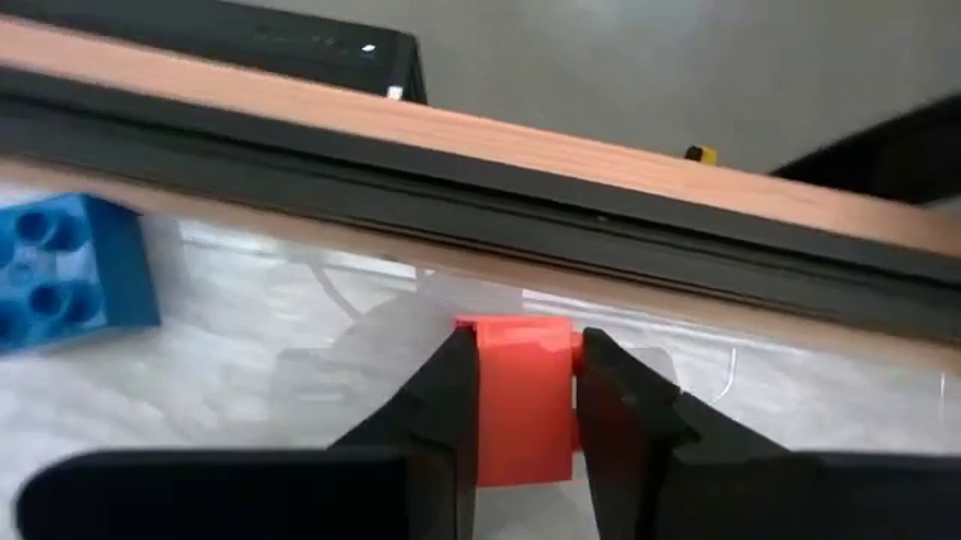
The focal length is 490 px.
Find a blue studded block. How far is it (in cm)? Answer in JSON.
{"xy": [68, 285], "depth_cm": 10.6}
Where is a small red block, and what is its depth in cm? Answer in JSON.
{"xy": [521, 393], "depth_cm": 9.5}
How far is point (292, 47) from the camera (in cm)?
54.0
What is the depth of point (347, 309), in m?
0.13
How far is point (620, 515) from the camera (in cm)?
7.7
